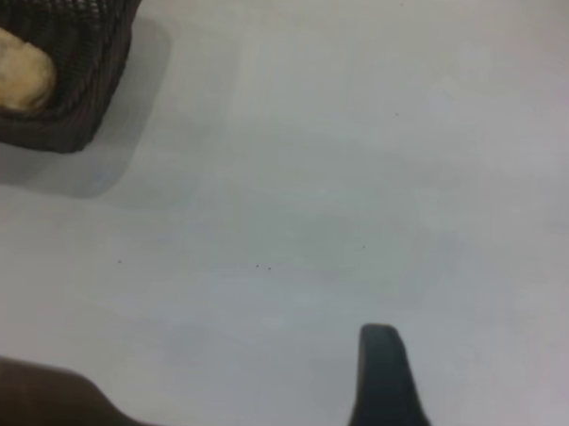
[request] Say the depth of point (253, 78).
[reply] 53 cm
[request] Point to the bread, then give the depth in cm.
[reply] (9, 71), 45 cm
